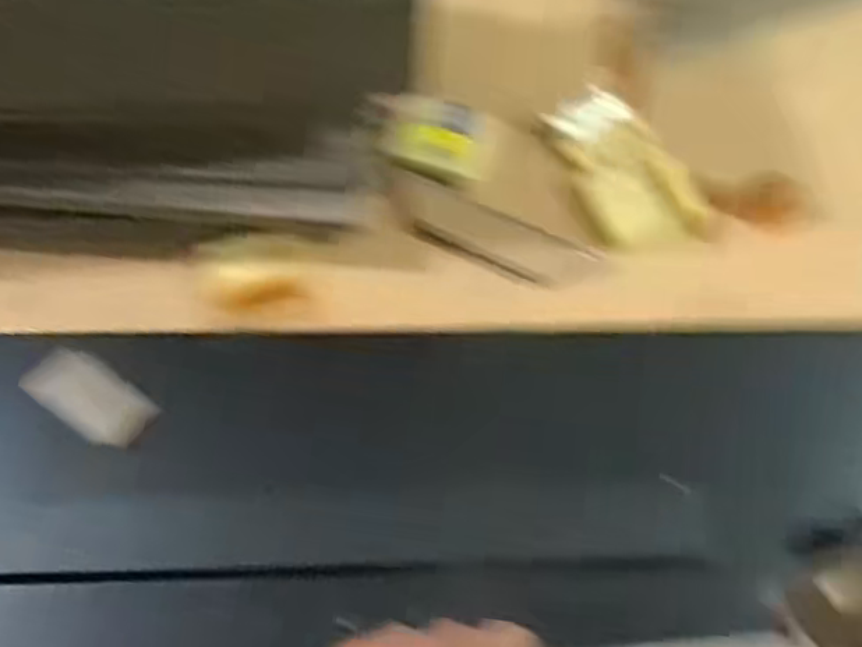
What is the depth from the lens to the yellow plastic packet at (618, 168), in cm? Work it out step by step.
Edges: (587, 85), (684, 239)
Physical size across the view: about 15.1 cm
Apparent size = sqrt((684 - 587)^2 + (239 - 85)^2) = 182 px
Focal length: about 870 px
Distance = focal length * physical size / apparent size = 870 * 15.1 / 182 = 72.2 cm
